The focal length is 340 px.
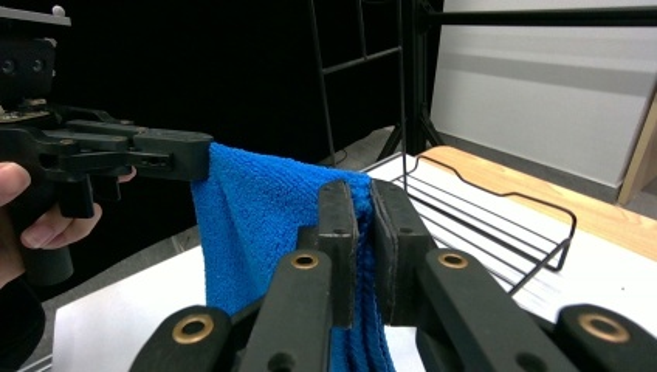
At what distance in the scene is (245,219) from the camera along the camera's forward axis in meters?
0.148

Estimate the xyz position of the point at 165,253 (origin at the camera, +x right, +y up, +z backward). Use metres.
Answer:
(-0.678, -0.283, -1.398)

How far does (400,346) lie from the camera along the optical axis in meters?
0.277

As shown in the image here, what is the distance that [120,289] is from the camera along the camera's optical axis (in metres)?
0.382

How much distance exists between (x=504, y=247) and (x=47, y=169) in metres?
0.381

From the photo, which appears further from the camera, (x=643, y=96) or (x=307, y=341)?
(x=643, y=96)

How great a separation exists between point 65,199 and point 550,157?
5.208 feet

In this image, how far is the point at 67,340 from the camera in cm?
33.1

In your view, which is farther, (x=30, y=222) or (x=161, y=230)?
(x=161, y=230)

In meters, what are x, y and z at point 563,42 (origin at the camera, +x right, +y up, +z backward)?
(0.823, 0.500, -1.168)

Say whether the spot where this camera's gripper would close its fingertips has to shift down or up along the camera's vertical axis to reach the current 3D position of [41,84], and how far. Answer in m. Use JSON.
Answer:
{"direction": "up", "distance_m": 0.066}

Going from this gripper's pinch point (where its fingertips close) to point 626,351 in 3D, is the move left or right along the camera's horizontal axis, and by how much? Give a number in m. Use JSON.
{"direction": "right", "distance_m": 0.034}

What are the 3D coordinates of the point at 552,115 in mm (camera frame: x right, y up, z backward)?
(871, 272, -1297)

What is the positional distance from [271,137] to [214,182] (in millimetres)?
1299

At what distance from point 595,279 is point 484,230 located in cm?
10.7

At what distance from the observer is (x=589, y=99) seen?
117.2 centimetres

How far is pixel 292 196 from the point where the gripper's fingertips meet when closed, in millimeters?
27

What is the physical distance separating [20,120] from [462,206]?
0.412m

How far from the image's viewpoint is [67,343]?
329mm

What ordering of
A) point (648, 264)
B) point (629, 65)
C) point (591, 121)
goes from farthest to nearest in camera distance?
point (591, 121)
point (629, 65)
point (648, 264)

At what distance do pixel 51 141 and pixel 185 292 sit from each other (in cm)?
24.4

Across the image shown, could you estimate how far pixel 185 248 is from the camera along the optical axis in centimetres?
140.1

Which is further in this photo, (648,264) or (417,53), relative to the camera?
(417,53)

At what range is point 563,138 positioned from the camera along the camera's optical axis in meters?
1.294

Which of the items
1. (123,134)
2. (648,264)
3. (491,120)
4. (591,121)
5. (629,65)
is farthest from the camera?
(491,120)

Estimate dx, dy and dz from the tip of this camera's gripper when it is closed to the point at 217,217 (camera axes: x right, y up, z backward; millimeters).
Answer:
(-69, -11, -71)

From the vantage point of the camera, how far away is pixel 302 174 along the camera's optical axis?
12.8 cm
